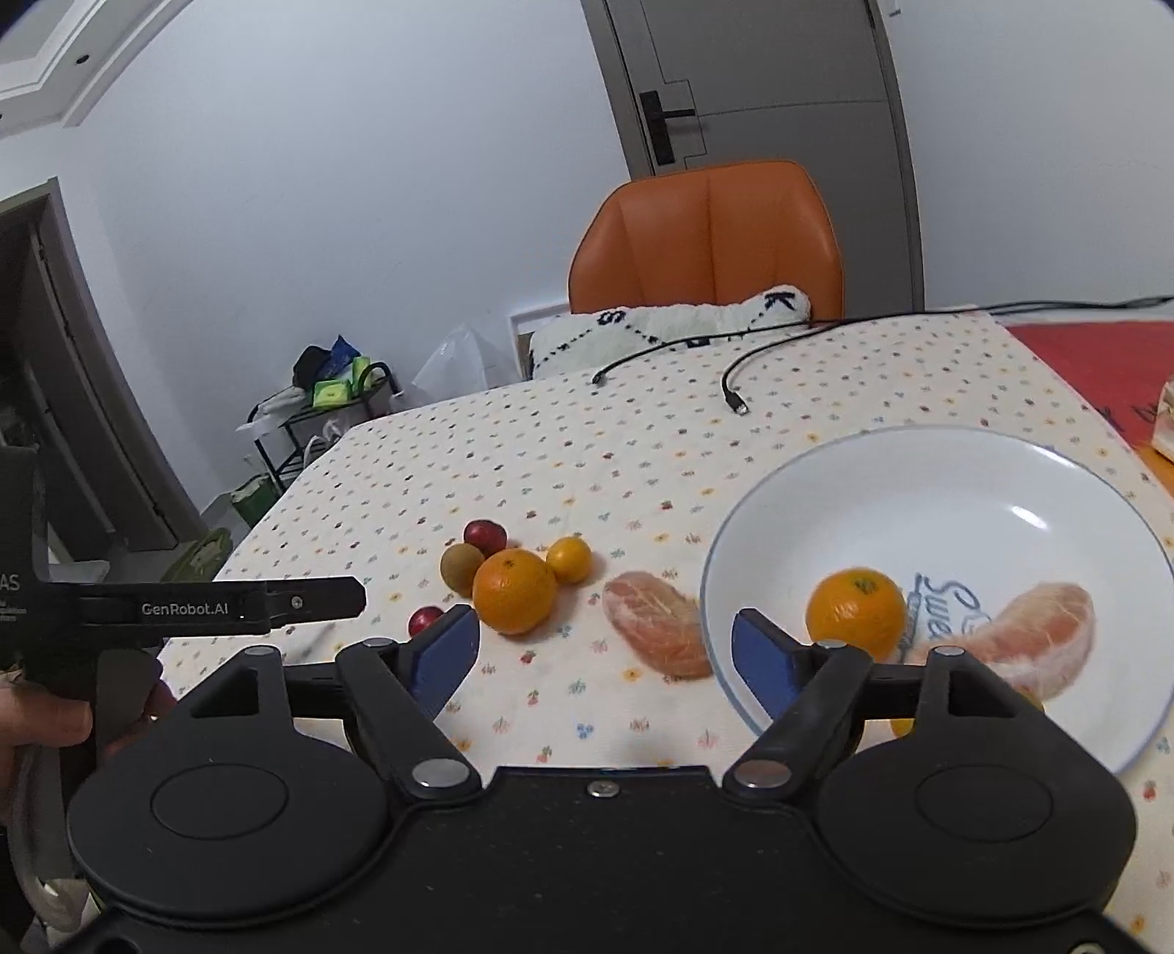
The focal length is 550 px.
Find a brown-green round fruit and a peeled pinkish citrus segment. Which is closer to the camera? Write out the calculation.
Brown-green round fruit: at (462, 561), depth ~ 29.0 cm
Peeled pinkish citrus segment: at (658, 621), depth ~ 22.3 cm
Comparison: 22.3 < 29.0
Closer to the camera: peeled pinkish citrus segment
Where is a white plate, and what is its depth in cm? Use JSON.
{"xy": [980, 518], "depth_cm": 22.1}
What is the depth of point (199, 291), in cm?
175.1
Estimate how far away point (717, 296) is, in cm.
88.4
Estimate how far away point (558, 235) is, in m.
1.59
